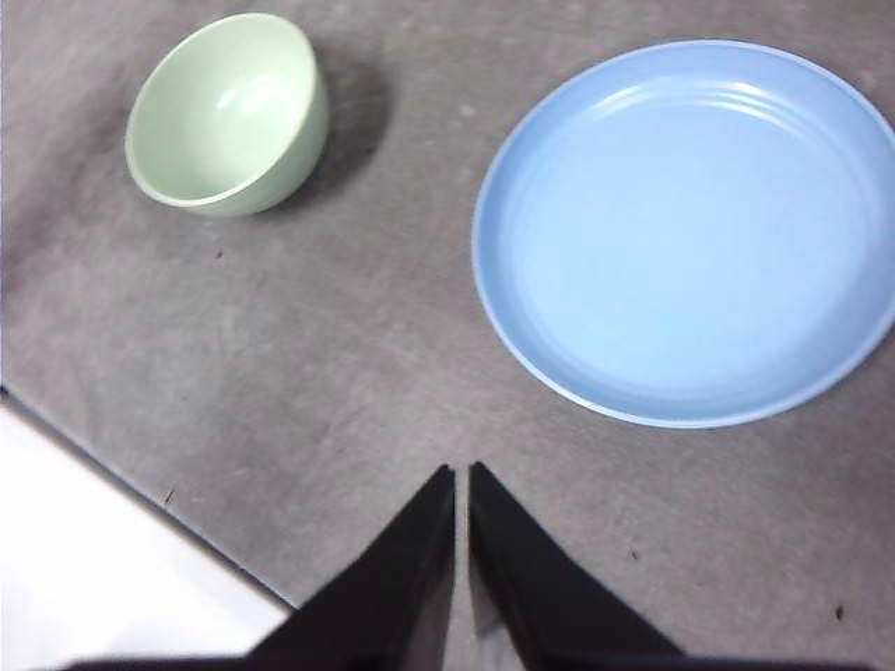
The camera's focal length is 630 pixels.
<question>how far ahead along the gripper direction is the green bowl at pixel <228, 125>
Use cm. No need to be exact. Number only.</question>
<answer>35</answer>
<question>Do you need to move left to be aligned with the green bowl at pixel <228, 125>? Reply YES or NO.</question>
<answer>YES</answer>
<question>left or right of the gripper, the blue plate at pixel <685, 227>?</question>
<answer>right</answer>
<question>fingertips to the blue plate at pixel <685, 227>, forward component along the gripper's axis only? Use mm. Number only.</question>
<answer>218</answer>
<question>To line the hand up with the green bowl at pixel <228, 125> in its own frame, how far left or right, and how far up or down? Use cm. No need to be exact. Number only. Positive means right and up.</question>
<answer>(-16, 5)</answer>
